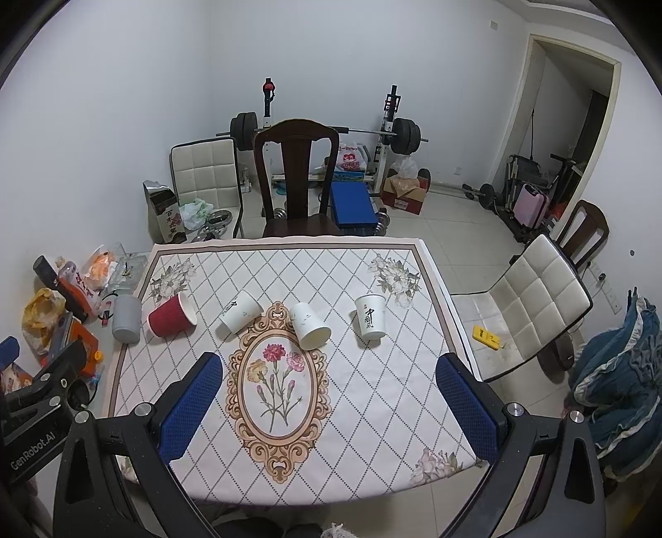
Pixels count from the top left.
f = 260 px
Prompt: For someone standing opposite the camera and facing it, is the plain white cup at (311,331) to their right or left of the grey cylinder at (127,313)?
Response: Left.

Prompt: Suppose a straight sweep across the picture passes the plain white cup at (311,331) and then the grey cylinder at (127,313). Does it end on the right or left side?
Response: Left.

